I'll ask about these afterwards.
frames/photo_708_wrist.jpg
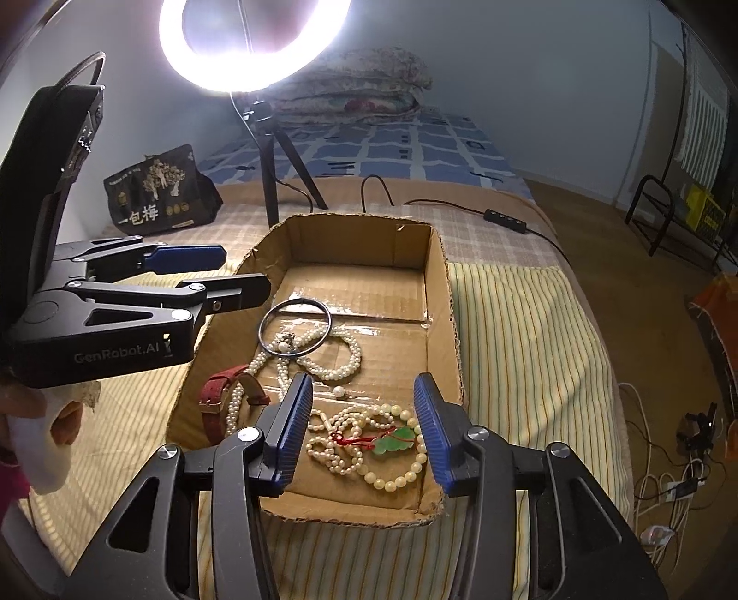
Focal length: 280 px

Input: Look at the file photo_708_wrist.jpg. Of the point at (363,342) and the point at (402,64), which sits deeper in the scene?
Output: point at (402,64)
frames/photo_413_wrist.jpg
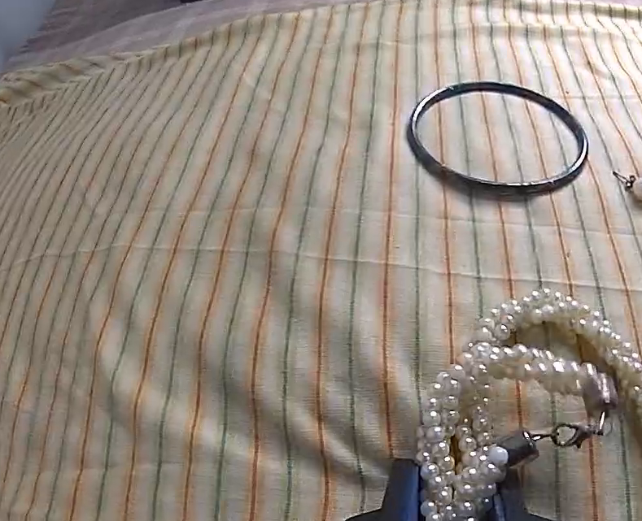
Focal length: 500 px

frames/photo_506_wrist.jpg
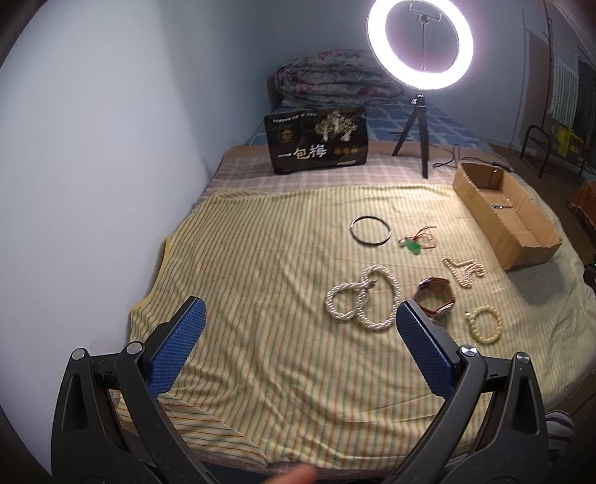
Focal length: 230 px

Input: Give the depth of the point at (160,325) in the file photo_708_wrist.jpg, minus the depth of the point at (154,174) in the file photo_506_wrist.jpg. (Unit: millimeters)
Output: -280
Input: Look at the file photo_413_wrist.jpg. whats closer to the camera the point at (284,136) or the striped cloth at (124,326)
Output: striped cloth at (124,326)
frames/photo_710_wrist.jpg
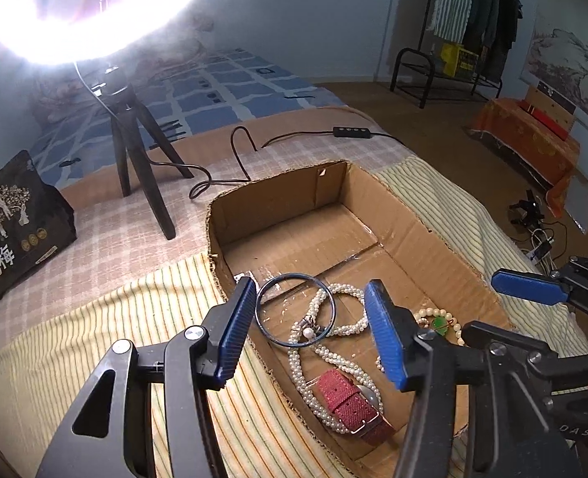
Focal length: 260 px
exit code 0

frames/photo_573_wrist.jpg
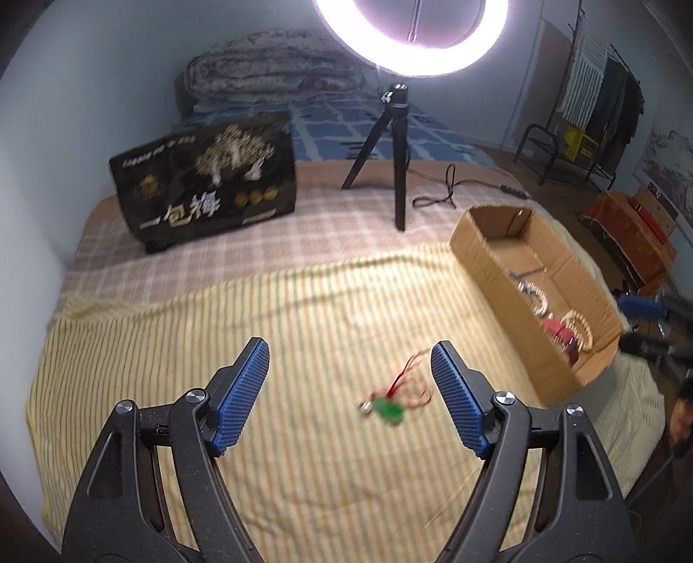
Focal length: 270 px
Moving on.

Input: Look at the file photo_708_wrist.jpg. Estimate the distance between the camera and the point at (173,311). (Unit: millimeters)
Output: 84
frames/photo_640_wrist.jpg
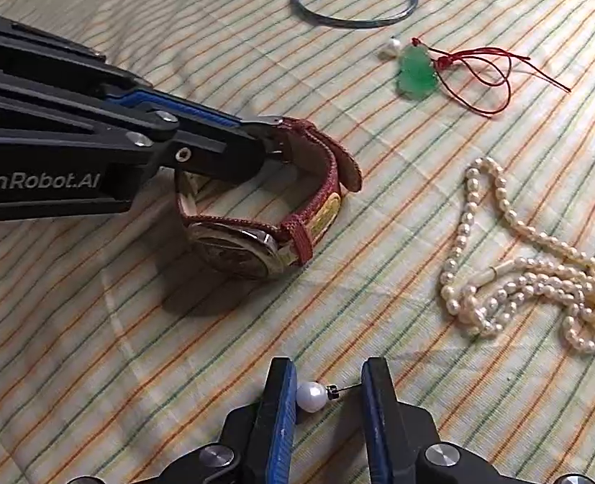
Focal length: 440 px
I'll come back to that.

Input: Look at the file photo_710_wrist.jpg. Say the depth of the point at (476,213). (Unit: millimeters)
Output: 305
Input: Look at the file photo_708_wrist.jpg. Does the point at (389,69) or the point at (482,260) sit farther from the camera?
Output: point at (389,69)
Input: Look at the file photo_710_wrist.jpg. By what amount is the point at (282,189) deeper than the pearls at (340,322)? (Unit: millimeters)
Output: 43
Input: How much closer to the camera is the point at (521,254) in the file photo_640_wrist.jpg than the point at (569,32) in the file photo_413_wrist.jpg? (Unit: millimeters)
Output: 88
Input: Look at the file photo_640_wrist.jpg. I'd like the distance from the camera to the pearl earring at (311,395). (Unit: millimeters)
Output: 119
